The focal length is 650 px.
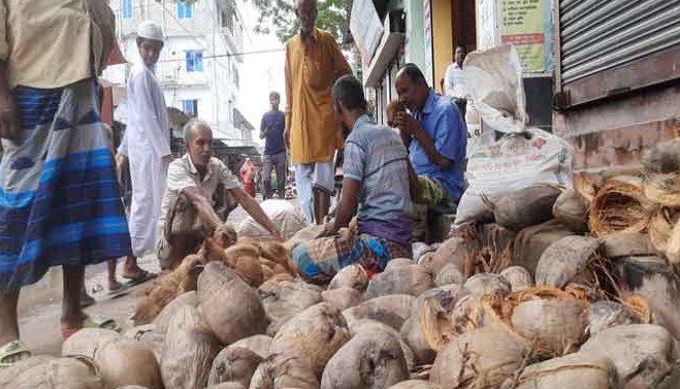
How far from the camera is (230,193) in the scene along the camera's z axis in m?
5.72

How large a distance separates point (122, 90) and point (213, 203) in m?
15.0

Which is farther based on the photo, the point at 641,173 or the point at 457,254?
the point at 457,254

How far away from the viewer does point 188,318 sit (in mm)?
2665

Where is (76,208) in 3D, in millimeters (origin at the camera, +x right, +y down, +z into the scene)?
(-1514, 83, 3740)

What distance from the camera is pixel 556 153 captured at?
3903 mm

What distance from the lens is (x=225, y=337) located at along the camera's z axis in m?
2.58

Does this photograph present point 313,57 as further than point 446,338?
Yes

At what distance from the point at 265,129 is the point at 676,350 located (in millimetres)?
10722

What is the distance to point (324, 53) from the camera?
21.8 feet

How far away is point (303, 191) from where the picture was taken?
22.8 feet

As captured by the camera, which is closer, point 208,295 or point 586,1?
point 208,295

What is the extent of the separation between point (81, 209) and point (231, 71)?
184 feet

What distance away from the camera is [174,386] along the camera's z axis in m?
2.39

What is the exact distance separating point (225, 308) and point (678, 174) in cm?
180

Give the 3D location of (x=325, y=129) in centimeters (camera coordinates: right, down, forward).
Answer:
(-15, -67, 664)

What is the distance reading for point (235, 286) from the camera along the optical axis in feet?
8.84

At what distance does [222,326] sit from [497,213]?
1817mm

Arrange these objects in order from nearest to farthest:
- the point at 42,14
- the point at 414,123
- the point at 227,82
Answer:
the point at 42,14 < the point at 414,123 < the point at 227,82

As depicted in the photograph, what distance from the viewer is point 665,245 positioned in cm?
224

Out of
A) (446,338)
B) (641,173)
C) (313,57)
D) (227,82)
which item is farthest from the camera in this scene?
(227,82)

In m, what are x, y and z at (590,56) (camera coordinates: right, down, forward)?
(1.68, -0.92, 4.29)

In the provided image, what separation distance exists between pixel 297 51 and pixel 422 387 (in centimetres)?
531
